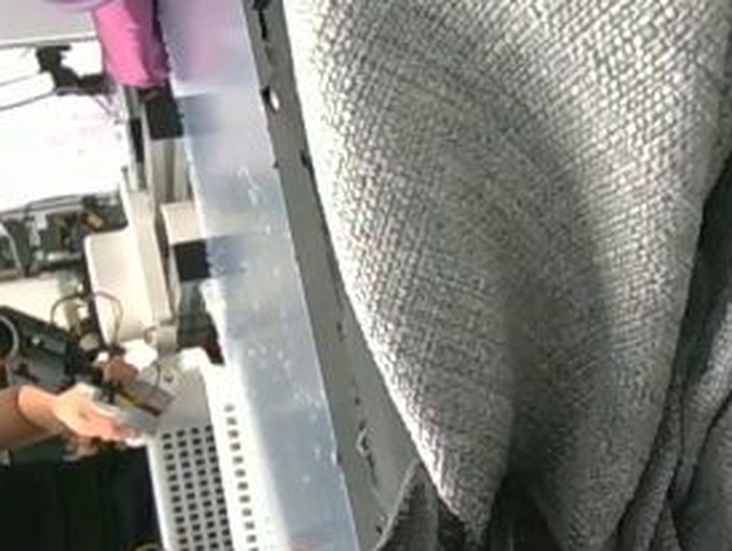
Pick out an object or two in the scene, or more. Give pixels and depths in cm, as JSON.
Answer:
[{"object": "napkin", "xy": [511, 105], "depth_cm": 10.9}]

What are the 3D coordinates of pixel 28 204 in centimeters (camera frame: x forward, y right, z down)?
(287.5, -87.3, -17.9)

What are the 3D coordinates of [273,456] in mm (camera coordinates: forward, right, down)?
(594, -51, 102)

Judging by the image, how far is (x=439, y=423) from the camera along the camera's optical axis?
0.118 metres

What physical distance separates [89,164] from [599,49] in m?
2.854

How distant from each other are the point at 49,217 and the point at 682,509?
293.0cm

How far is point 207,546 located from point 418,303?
37.21 inches

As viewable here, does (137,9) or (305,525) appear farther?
(137,9)

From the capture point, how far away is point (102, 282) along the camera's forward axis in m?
1.045

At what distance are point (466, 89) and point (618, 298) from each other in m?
0.029

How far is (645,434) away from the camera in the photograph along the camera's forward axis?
0.400 feet

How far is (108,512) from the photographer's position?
1.178 metres

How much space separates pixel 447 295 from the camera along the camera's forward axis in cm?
11.4

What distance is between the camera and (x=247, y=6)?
1.281 feet

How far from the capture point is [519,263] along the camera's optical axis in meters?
0.116

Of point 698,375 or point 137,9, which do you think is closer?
point 698,375

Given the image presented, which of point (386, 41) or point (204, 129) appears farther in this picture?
point (204, 129)

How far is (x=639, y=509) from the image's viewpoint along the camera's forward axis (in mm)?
131
